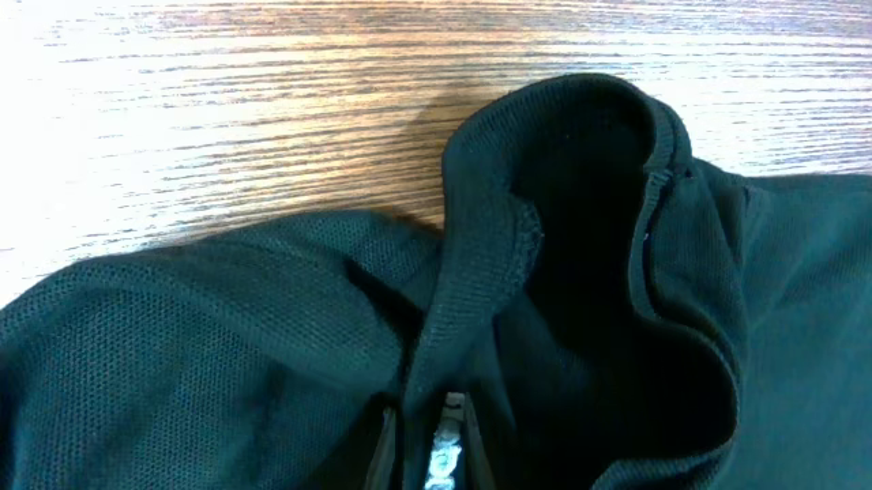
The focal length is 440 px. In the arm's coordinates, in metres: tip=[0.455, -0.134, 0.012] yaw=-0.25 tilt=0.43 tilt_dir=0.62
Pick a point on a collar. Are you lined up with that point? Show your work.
Collar: at (540, 120)
Spot straight below the gripper: (409, 364)
Offset right in the image ≈ 0.027 m
Offset up in the image ≈ 0.061 m
Image right, in the arm's axes = (cos(yaw), sin(yaw)) = (cos(-0.25), sin(-0.25)) = (0.969, -0.247)
Image up, in the arm's axes = (-sin(yaw), cos(yaw)) = (0.247, 0.969)
Move = offset right × image right + offset up × image up = 0.027 × (0.969, -0.247) + 0.061 × (0.247, 0.969) = (0.041, 0.052) m
Target = tip + move = (0.455, -0.134) + (0.041, 0.052) = (0.496, -0.082) m
Distance to move = √(0.041² + 0.052²) = 0.066 m
Lined up (within 0.02 m)? 0.066 ≥ 0.02, so no
